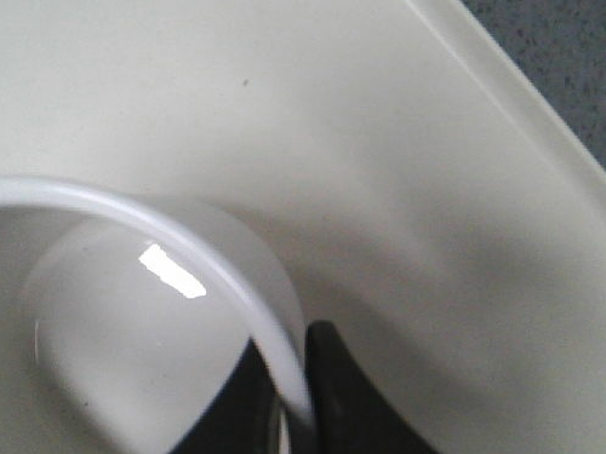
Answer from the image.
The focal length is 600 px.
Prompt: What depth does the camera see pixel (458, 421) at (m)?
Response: 0.217

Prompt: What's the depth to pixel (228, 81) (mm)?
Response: 206

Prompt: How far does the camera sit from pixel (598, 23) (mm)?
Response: 225

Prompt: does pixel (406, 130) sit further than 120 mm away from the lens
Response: Yep.

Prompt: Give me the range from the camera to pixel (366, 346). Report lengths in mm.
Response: 212

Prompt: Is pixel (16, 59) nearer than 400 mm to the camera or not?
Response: Yep.

